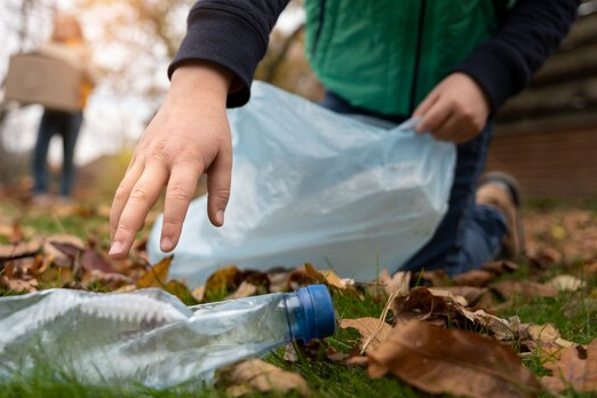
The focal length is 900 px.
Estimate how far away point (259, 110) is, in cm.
121.7
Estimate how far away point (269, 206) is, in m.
1.193
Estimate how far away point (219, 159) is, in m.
0.879
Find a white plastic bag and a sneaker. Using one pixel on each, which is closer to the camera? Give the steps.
White plastic bag: at (317, 194), depth ~ 118.9 cm
Sneaker: at (509, 206), depth ~ 154.2 cm
Comparison: 118.9 < 154.2
Closer: white plastic bag
